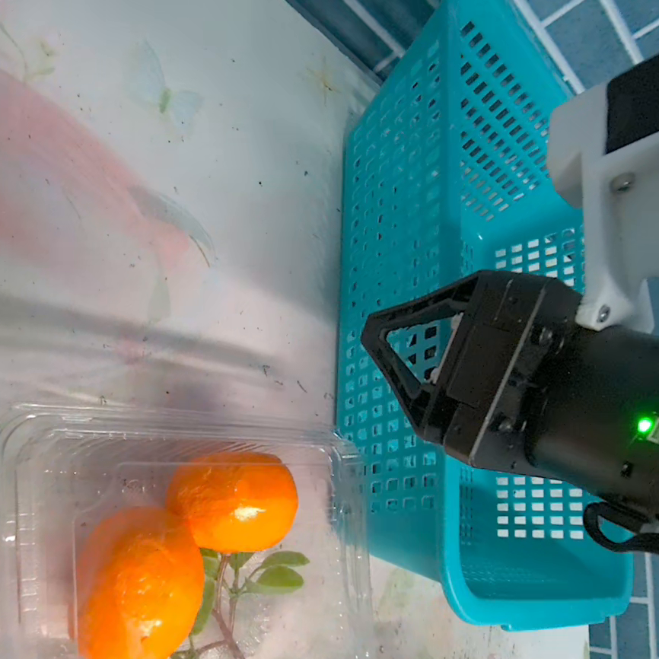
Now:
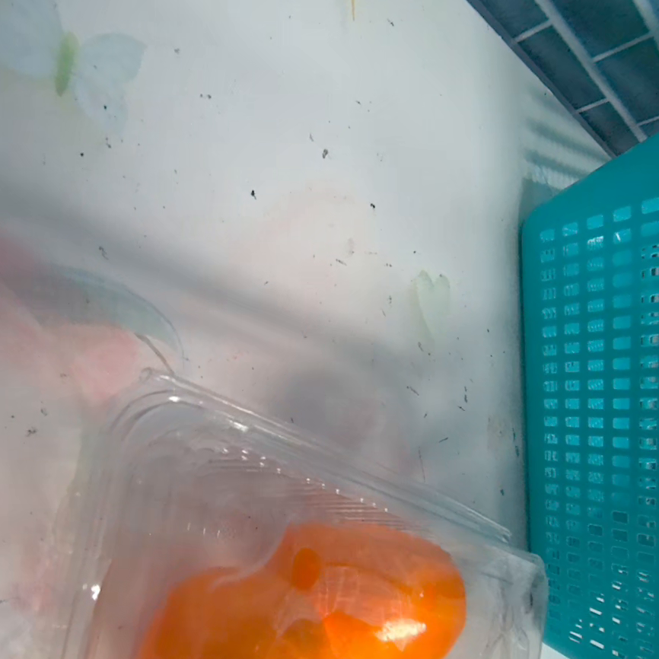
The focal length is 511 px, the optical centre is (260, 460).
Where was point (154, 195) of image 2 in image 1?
[203, 161]
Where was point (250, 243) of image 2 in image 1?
[256, 201]
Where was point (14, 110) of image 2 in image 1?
[139, 106]
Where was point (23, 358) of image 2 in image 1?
[131, 218]
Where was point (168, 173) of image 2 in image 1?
[211, 153]
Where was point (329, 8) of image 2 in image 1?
[308, 92]
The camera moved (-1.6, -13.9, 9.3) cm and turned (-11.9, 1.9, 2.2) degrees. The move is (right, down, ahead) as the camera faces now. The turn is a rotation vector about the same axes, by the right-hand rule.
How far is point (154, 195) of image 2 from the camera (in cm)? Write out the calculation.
In image 1: (203, 161)
Lens distortion: small, but non-square pixels can throw off triangulation
Depth by eye ≈ 16.0 cm
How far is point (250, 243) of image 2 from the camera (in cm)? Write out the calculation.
In image 1: (256, 201)
Lens distortion: small, but non-square pixels can throw off triangulation
Depth by eye ≈ 18.6 cm
